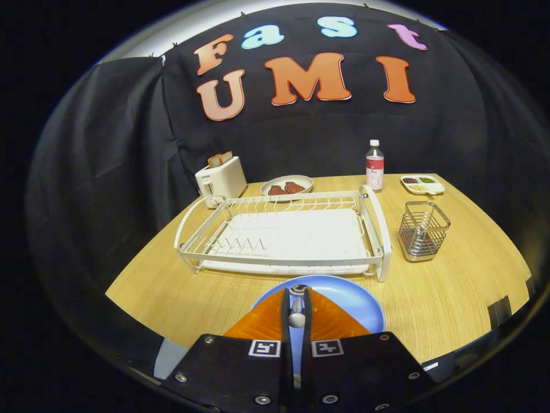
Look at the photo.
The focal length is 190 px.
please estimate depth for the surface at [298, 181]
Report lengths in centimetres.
72.2 cm.

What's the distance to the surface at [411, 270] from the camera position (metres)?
0.243 m.

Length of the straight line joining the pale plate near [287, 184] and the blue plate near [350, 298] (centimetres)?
54.4 cm.

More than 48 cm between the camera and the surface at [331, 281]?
Nope.

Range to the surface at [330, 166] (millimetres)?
800 mm.

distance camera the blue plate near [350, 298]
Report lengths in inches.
9.2 in.

